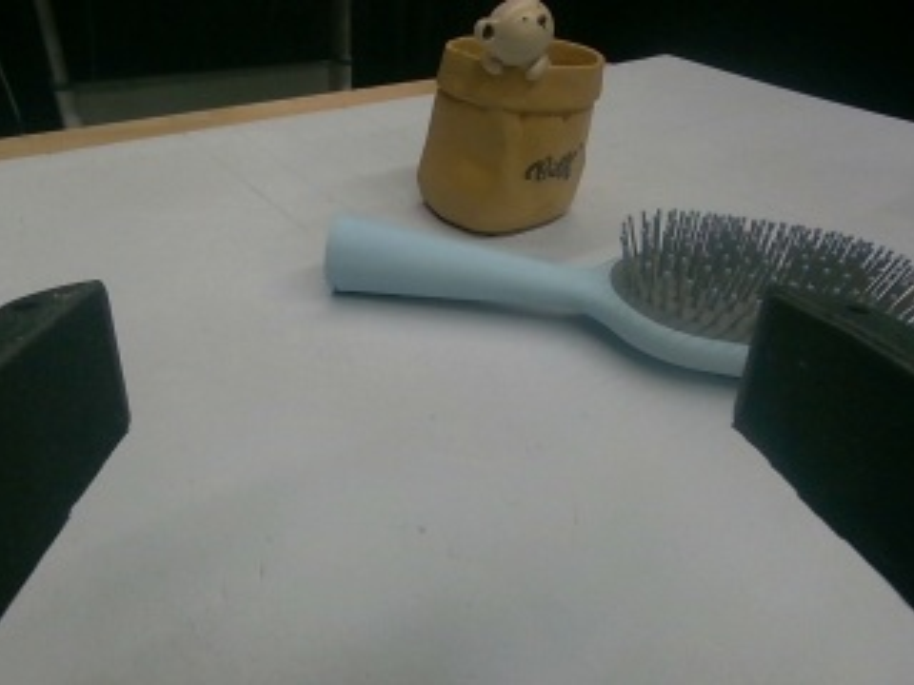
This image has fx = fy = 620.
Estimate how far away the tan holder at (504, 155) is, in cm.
26.9
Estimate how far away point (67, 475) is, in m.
0.073
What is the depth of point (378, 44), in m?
1.883
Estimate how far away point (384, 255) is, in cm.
23.8
